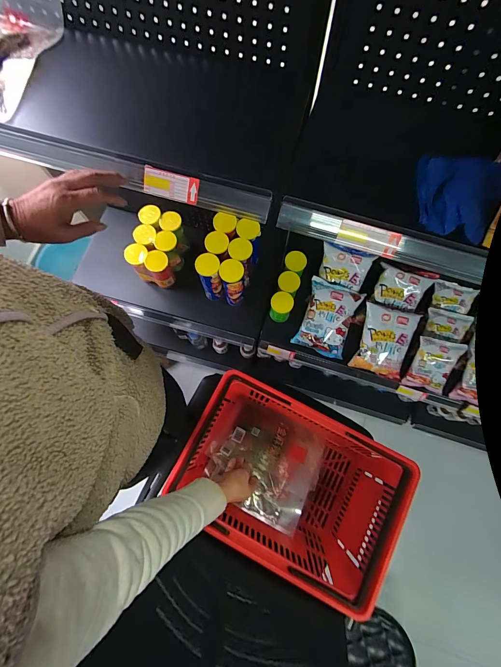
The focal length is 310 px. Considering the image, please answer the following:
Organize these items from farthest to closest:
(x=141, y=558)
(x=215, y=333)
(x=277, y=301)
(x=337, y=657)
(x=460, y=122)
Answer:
(x=215, y=333) → (x=277, y=301) → (x=337, y=657) → (x=460, y=122) → (x=141, y=558)

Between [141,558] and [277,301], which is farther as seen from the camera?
[277,301]

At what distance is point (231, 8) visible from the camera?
1.544 ft

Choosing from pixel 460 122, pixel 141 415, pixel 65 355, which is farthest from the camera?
pixel 460 122

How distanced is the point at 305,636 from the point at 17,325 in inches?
30.32

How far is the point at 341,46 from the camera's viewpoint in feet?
1.56

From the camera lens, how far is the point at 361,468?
2.818 ft

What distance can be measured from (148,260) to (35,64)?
464 millimetres

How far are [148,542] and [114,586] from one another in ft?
0.30

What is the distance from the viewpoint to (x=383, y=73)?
49.3 cm

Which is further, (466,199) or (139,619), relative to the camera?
(139,619)

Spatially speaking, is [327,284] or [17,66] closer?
[17,66]

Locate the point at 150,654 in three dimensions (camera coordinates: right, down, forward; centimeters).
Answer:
(-16.7, 53.5, 51.2)

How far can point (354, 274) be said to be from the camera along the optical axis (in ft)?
3.13

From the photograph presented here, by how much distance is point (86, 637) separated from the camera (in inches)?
9.71

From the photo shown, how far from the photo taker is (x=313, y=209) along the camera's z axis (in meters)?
0.47

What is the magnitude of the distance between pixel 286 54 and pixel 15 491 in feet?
2.21

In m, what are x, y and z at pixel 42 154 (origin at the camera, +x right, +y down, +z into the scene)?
(-0.345, -0.297, 0.508)

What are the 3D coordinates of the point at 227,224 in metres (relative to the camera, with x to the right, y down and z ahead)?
(-0.068, -0.317, 0.891)

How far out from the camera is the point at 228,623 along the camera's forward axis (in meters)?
0.62

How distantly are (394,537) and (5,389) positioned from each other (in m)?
0.72

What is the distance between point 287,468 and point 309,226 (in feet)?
1.88

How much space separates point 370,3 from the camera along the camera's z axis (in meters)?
0.42
